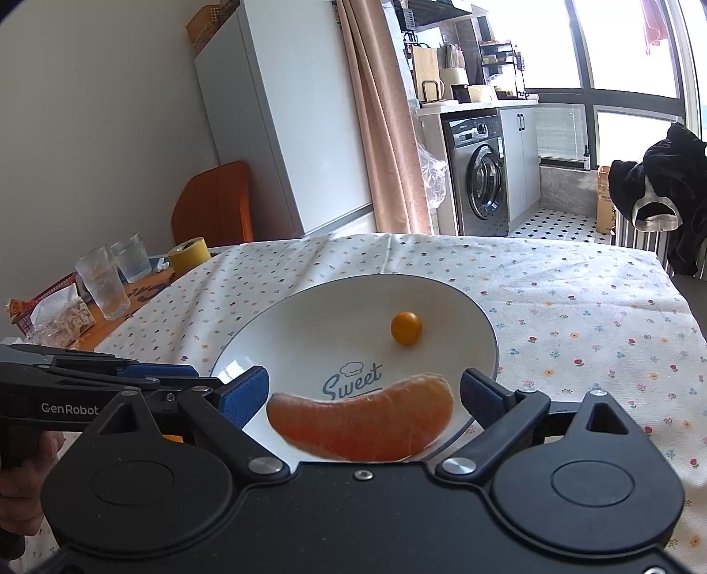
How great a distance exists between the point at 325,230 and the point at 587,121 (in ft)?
7.336

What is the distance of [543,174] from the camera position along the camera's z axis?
2.253m

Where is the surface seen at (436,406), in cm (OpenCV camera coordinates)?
(2.8, 4.4, 11.9)

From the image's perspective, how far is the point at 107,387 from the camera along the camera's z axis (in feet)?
0.344

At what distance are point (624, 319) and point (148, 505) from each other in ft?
1.049

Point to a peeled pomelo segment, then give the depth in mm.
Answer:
(362,420), 117 mm

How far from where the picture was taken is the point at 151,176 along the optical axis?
110.7 centimetres

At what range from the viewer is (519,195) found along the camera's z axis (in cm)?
205.6

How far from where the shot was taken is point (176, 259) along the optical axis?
541 millimetres

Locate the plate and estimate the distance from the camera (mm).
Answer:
(309, 318), 296 mm

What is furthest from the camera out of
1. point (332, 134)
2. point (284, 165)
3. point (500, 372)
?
point (332, 134)

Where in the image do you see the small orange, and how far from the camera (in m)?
(405,328), 0.252 m

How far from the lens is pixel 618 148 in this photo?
1.744 m

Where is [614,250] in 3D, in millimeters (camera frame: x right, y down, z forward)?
(314, -51, 321)

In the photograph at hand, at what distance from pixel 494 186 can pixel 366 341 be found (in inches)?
71.73

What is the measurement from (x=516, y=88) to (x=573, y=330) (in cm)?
252.6

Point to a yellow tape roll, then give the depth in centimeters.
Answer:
[190,256], 54.4 centimeters

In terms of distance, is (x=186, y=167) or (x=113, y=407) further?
(x=186, y=167)

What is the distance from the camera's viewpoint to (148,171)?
1094 millimetres

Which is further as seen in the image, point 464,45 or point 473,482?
point 464,45

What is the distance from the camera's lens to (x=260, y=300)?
0.396 m
